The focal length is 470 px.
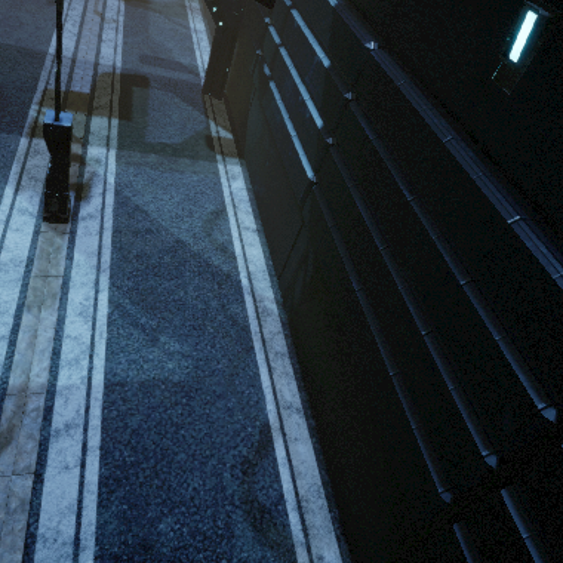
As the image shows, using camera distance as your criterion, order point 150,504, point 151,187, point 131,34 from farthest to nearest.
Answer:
1. point 131,34
2. point 151,187
3. point 150,504

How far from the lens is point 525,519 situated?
461 centimetres

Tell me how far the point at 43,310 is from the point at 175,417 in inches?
125

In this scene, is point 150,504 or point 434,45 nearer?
point 434,45

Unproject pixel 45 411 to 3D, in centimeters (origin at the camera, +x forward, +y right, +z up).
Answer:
(814, -369, -198)

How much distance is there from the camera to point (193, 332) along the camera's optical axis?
987cm

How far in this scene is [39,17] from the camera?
55.7 feet

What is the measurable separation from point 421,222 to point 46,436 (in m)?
6.48

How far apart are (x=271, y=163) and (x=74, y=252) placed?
16.7 ft

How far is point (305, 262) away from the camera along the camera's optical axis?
390 inches

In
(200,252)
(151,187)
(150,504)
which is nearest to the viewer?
(150,504)

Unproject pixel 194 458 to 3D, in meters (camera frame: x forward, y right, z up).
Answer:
(8.28, -1.36, -2.82)

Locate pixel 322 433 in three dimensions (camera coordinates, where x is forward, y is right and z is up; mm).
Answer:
(8987, 781, -2700)

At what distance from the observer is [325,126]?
8925mm

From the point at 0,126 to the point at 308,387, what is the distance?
33.3 feet

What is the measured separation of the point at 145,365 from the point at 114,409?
950 millimetres

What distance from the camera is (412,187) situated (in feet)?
20.8

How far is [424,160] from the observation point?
591 cm

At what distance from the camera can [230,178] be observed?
1377 cm

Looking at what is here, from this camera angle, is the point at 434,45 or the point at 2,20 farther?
the point at 2,20

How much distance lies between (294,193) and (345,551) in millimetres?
6806

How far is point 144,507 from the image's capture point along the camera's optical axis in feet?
25.0

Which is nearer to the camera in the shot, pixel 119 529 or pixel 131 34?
pixel 119 529
